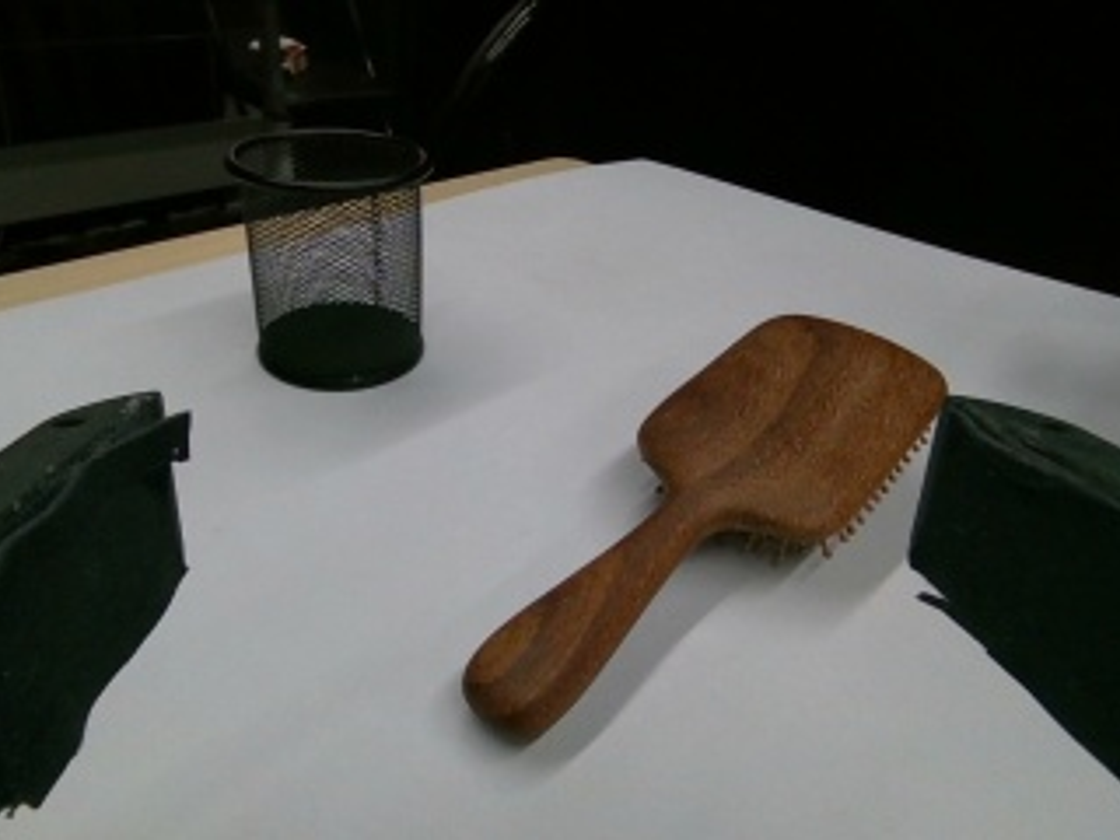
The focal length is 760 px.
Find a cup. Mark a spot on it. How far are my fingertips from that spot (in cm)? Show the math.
Where the fingertips would meet: at (564, 433), depth: about 11.2 cm
Cup: at (341, 211), depth: about 31.0 cm
Forward = object depth - fingertip depth = 31.0 - 11.2 = 19.8 cm
Right of the fingertips: about -7.4 cm
Down from the fingertips: about -8.7 cm
Straight-line distance = sqrt(forward^2 + right^2 + down^2) = sqrt(19.8^2 + (-7.4)^2 + (-8.7)^2) = 22.9 cm
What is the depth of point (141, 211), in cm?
207.9
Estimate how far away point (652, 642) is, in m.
0.245
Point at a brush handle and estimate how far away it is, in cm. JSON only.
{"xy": [537, 663], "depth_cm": 21.0}
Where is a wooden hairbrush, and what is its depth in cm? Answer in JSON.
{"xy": [778, 446], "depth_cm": 26.8}
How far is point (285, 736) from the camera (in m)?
0.209
